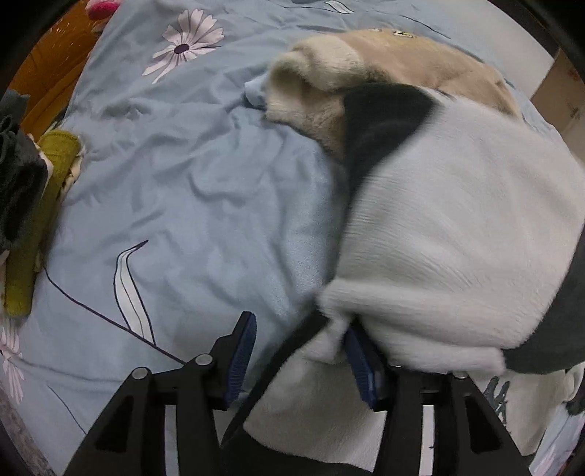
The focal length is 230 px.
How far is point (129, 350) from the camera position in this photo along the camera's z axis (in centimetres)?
12.3

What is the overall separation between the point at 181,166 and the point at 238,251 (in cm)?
9.1

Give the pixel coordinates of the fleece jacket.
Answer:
[457,234]

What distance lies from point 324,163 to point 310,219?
4.5 centimetres

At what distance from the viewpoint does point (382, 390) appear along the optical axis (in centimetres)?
6.5

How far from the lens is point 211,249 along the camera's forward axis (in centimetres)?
14.7

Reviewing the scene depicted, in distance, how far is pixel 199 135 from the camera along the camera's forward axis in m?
0.161

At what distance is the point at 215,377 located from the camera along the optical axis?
7.0 centimetres

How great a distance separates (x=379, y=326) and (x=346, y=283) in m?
0.022

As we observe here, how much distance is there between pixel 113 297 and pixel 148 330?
4.5cm

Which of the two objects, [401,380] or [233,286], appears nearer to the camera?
[401,380]

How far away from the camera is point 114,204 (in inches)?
5.88

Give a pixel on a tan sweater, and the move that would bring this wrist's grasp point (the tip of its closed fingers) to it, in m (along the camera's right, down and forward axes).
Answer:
[384, 73], offset (0.064, -0.166, -0.016)

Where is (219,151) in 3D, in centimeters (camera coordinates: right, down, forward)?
(-6.2, -8.4, 16.1)

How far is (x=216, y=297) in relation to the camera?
5.50 inches

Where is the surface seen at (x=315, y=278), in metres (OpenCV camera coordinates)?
(0.012, 0.015, 0.138)

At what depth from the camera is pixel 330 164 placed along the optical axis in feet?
0.502

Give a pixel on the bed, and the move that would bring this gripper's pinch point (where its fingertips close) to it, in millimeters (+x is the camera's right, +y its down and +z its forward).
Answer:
(190, 190), offset (-81, -84, 25)

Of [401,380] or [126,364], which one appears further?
[126,364]

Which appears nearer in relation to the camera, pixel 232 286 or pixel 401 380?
pixel 401 380
